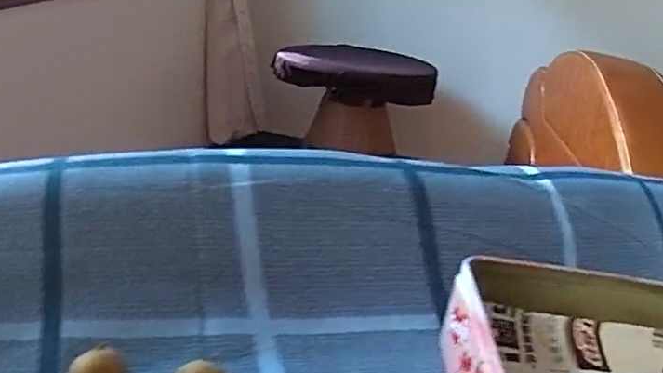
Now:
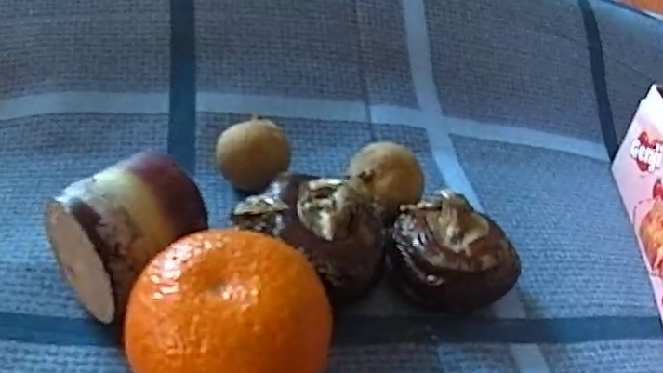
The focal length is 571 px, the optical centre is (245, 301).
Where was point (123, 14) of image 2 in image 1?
[5, 253]
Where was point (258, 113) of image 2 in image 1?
[108, 336]
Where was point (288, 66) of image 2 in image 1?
[136, 292]
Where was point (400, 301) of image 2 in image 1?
out of view
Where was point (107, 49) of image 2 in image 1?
out of view
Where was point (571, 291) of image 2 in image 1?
out of view
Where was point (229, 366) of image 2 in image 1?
out of view
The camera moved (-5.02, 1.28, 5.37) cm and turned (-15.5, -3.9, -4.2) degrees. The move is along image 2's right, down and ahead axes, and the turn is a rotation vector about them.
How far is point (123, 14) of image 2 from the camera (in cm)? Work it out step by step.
In image 1: (5, 253)
Lens distortion: too large to triangulate
Estimated depth ≈ 21.6 cm
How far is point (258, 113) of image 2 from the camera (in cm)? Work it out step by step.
In image 1: (108, 336)
Lens distortion: too large to triangulate
Estimated depth ≈ 21.4 cm
